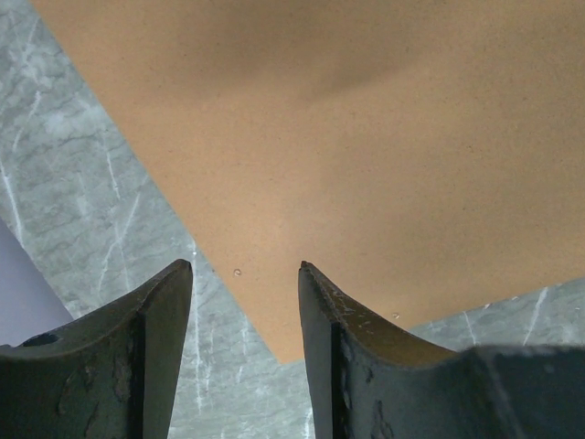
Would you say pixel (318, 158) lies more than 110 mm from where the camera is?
yes
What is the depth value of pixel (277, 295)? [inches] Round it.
The depth is 11 in.
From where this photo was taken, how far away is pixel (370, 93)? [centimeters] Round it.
21 cm, roughly.
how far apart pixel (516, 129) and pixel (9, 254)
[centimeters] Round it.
approx 34 cm
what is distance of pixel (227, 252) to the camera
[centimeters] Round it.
Estimated at 26 cm.
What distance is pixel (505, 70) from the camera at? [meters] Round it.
Somewhere near 0.20 m.
